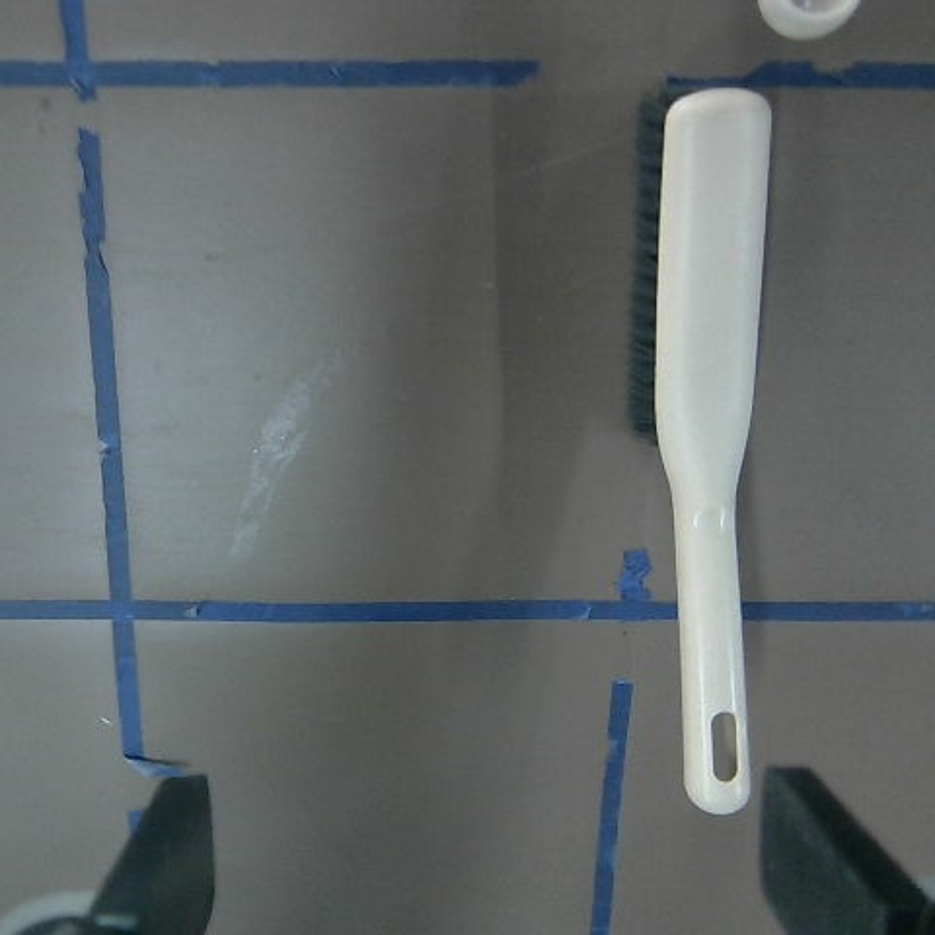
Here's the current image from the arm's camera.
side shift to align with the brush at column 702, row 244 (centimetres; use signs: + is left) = -9.2
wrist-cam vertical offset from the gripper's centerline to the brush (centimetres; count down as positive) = -12.0
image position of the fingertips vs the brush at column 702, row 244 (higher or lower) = lower
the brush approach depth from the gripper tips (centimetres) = 18.2
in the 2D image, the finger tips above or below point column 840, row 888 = above
